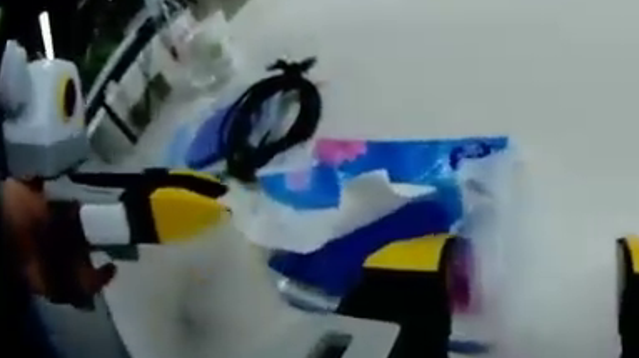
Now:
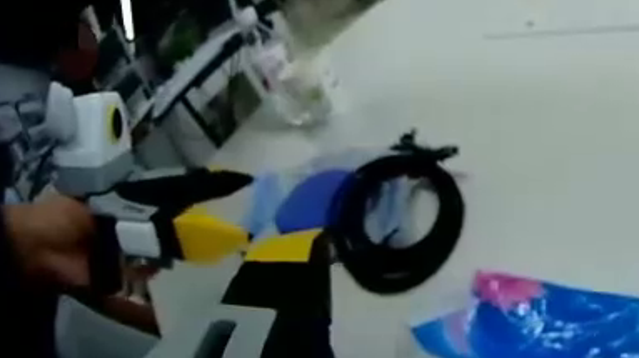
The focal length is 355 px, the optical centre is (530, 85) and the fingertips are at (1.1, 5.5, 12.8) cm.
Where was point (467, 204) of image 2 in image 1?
[325, 102]
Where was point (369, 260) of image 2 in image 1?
[248, 161]
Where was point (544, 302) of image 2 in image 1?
[367, 154]
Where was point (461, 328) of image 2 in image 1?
[301, 181]
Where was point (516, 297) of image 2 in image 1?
[348, 155]
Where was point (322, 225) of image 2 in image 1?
[217, 150]
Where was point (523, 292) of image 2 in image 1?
[352, 150]
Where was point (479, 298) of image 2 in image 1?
[318, 160]
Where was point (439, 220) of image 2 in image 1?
[299, 116]
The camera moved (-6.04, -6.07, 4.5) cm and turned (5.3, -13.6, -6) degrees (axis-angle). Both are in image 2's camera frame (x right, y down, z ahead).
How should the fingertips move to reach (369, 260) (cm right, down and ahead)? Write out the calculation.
In image 1: (248, 161)
Lens distortion: too large to triangulate
Estimated depth ≈ 20.5 cm
Right of the camera ≈ -11.1 cm
Down from the camera ≈ 12.1 cm
From the fingertips = (right, down, depth) - fingertips = (-11.1, 12.1, 20.5) - (1.1, 5.5, 12.8) = (-12.2, 6.6, 7.7) cm
Between the fingers? no
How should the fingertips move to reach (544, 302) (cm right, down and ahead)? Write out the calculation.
In image 1: (367, 154)
Lens distortion: too large to triangulate
Estimated depth ≈ 15.8 cm
Right of the camera ≈ 0.7 cm
Down from the camera ≈ 11.2 cm
From the fingertips = (right, down, depth) - fingertips = (0.7, 11.2, 15.8) - (1.1, 5.5, 12.8) = (-0.4, 5.7, 3.0) cm
Between the fingers? no
